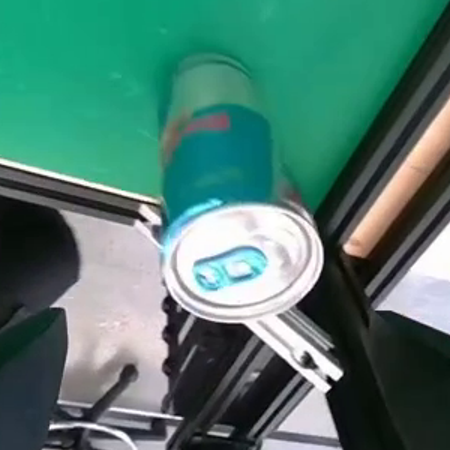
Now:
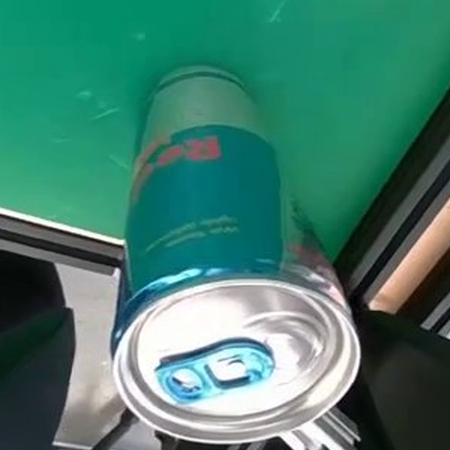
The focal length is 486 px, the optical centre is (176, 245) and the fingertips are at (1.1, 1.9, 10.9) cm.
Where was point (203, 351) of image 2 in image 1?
[222, 256]
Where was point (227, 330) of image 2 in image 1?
[238, 241]
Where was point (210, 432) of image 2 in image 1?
[223, 315]
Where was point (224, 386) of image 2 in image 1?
[234, 280]
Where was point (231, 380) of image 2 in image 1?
[240, 276]
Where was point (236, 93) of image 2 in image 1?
[242, 79]
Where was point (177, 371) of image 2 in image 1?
[205, 270]
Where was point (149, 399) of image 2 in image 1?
[185, 292]
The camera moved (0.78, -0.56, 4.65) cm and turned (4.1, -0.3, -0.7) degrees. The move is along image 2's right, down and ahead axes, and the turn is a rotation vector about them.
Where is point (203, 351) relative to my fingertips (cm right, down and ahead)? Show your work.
In image 1: (222, 256)
Lens distortion: small
With the camera's turn undone = (222, 256) rotated by (-4.1, 0.3, 0.7) degrees = (224, 292)
Shift in y = 292 - 351 = -59 px
Pixels from centre = 292 - 245 = 47 px
Depth = (focal length * move down - pixels from centre * move ahead) / shift = (486 * (-0.56) - 47 * 4.65) / (-59) = (-272.16 - 218.55) / (-59) = -490.71 / (-59) = 8.3 cm
Right of the camera = (x - centre x) * depth / focal length = (203 - 176) * 8.3 / 486 = 0.5 cm
Down from the camera = (y - centre y) * depth / focal length = (351 - 245) * 8.3 / 486 = 1.8 cm
Offset = (right, down, depth) - fingertips = (0.5, 1.8, 8.3) - (1.1, 1.9, 10.9) = (-0.6, -0.1, -2.6) cm
Would closing now pinch that exact spot? yes
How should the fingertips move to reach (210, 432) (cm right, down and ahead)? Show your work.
In image 1: (223, 315)
Lens distortion: small
With the camera's turn undone = (223, 315) rotated by (-4.1, 0.3, 0.7) degrees = (225, 352)
Shift in y = 352 - 432 = -80 px
Pixels from centre = 352 - 245 = 107 px
Depth = (focal length * move down - pixels from centre * move ahead) / shift = (486 * (-0.56) - 107 * 4.65) / (-80) = (-272.16 - 497.55) / (-80) = -769.71 / (-80) = 9.6 cm
Right of the camera = (x - centre x) * depth / focal length = (210 - 176) * 9.6 / 486 = 0.7 cm
Down from the camera = (y - centre y) * depth / focal length = (432 - 245) * 9.6 / 486 = 3.7 cm
Offset = (right, down, depth) - fingertips = (0.7, 3.7, 9.6) - (1.1, 1.9, 10.9) = (-0.4, 1.8, -1.3) cm
Would closing now pinch that exact spot? maybe
